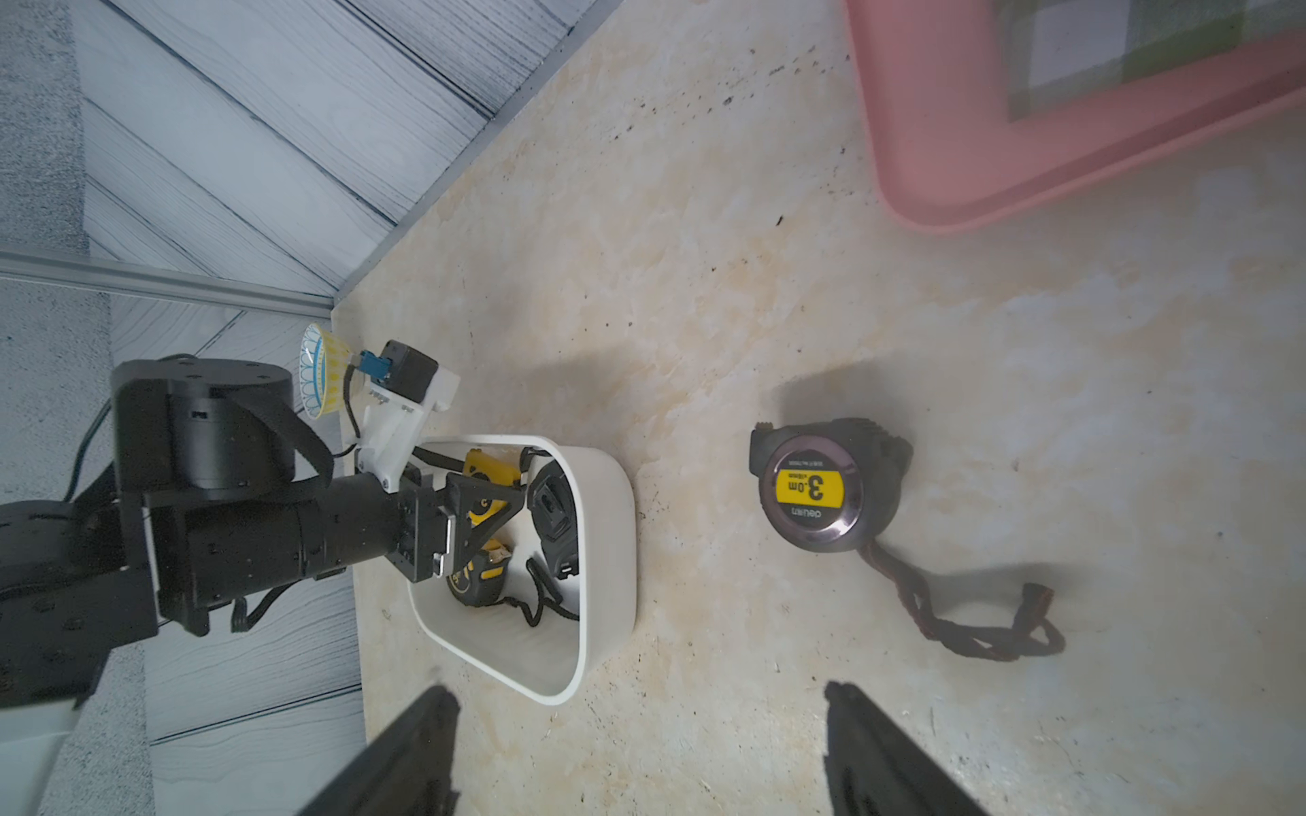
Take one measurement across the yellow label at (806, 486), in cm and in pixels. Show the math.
Real span: about 3.1 cm
Edge pixels: (776, 485), (843, 489)
Apparent span = sqrt((843 - 776)^2 + (489 - 485)^2) = 67 px
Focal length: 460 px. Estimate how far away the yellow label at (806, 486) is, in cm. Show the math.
Depth = focal length * real span / apparent span = 460 * 3.1 / 67 = 21.3 cm
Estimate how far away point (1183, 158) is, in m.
0.16
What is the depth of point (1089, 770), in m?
0.18
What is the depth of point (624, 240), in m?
0.33
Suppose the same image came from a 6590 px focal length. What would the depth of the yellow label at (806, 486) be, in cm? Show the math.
Depth = focal length * real span / apparent span = 6590 * 3.1 / 67 = 304.9 cm
